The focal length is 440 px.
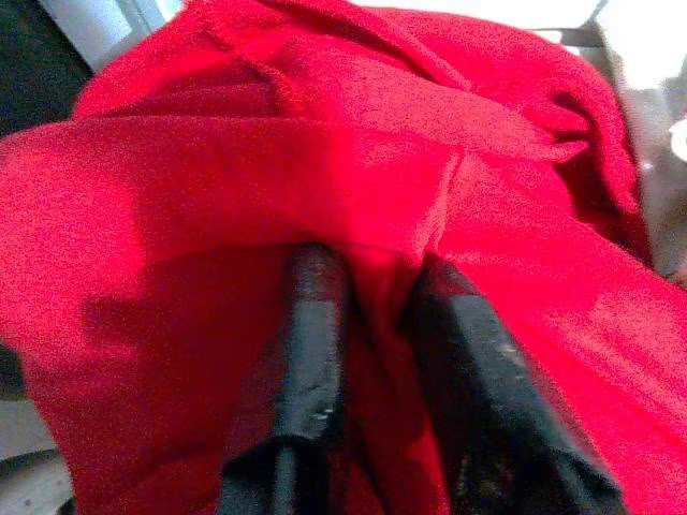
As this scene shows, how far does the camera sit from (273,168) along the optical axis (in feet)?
0.280

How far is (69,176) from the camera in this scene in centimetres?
9.1

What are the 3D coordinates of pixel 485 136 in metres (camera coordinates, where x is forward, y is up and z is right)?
(0.103, 0.028, 0.034)

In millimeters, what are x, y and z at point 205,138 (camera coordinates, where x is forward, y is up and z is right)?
(88, 23, -28)

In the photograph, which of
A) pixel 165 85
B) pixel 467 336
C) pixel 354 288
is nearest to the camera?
pixel 467 336

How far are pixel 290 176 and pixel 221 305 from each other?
0.033 metres

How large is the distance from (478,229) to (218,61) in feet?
0.270

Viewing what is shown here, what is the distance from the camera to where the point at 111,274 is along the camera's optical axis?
0.094 m

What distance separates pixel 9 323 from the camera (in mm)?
92

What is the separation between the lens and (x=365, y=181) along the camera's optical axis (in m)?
0.085

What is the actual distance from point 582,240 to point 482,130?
0.122 ft

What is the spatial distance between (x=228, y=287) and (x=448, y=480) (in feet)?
0.189

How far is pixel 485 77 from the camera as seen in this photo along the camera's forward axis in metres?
0.117

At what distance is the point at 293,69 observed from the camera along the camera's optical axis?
0.323ft

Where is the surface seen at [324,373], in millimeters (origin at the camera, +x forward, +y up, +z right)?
(60, -17, -3)

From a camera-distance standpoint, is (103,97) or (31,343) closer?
(31,343)

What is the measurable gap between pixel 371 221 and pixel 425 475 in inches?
1.91

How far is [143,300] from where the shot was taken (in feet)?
0.314

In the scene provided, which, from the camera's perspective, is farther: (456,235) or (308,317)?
(456,235)

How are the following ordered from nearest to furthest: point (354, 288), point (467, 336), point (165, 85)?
point (467, 336) → point (354, 288) → point (165, 85)

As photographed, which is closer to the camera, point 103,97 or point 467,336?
point 467,336

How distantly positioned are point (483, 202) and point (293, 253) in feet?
0.156

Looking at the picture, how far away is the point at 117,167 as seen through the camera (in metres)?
0.091
